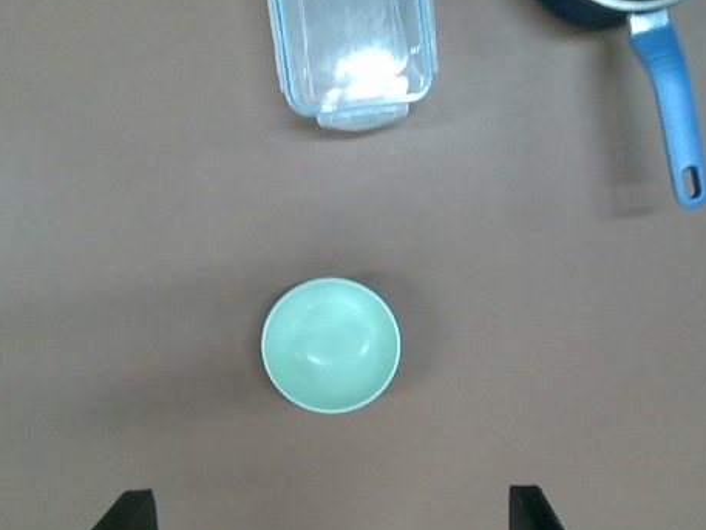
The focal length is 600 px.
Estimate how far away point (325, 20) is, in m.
0.541
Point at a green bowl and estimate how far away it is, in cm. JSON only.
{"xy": [329, 332], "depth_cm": 61.6}
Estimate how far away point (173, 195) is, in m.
0.598
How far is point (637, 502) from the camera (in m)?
0.658
